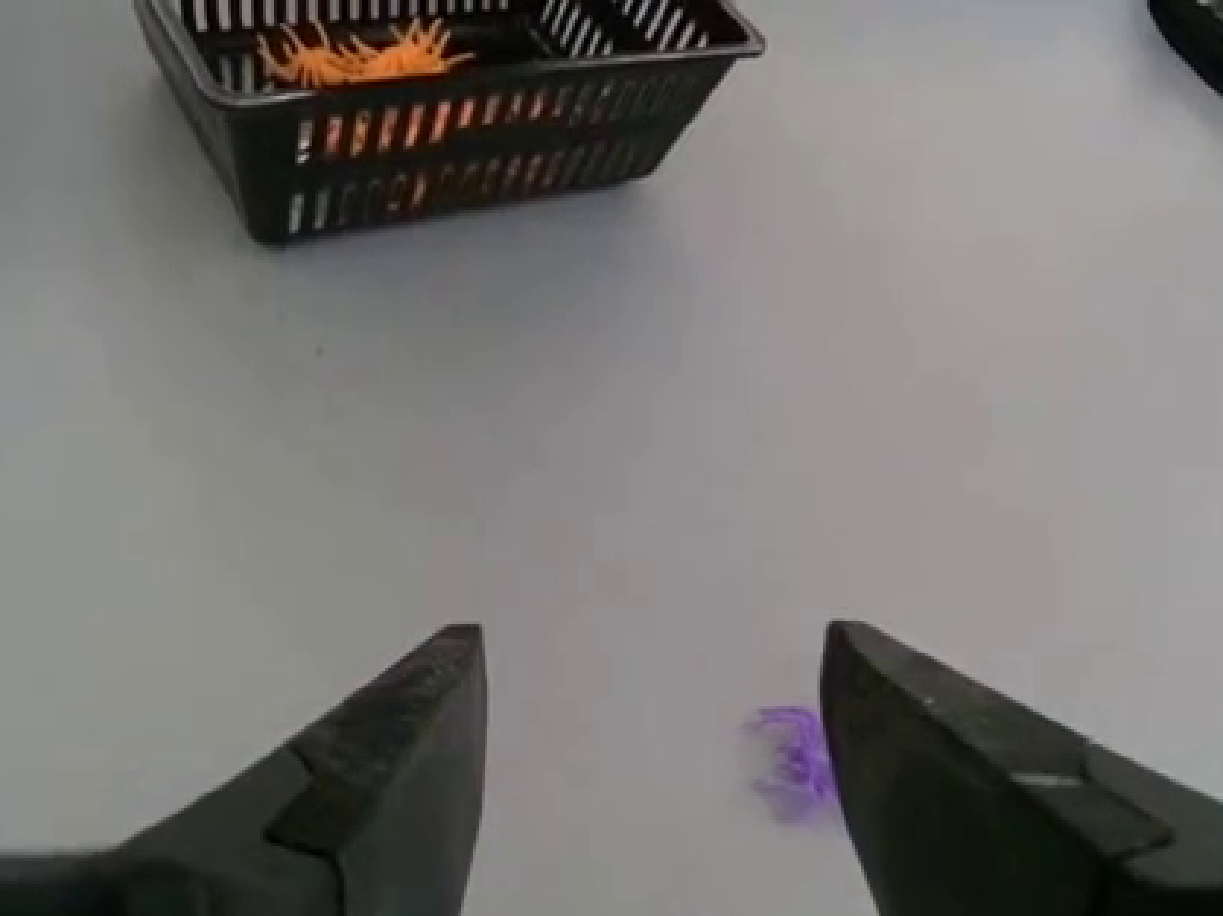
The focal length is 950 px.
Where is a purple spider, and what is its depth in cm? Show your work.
Position in the image: (804, 792)
Opposite edges: (780, 706), (802, 814)
Size in the image = sqrt((802 - 780)**2 + (814 - 706)**2) = 110 px
True size ~ 2.4 cm
Distance from the camera = focal length * true size / size in the image = 950 * 2.4 / 110 = 20.7 cm
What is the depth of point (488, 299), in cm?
25.9
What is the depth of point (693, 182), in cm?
31.0
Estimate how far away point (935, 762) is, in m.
0.079
